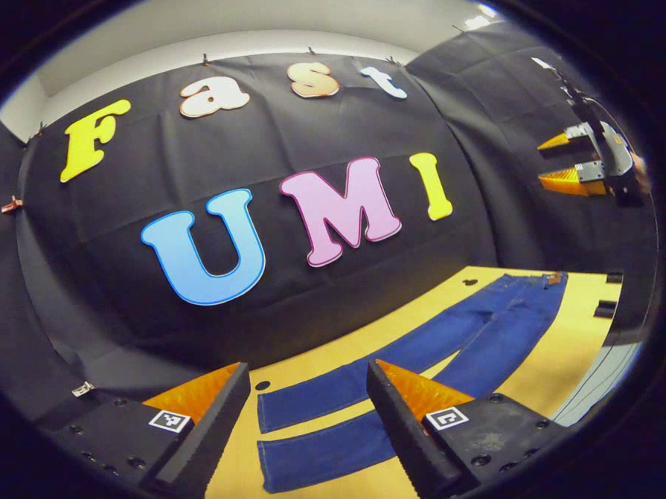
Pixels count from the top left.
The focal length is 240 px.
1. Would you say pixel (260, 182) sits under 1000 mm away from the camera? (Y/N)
Y
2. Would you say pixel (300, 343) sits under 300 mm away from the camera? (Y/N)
N
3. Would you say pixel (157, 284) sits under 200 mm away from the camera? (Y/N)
N
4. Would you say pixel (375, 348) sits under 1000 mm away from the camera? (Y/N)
Y
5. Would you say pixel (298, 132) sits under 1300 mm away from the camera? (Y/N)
Y
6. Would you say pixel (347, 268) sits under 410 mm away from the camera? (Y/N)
N
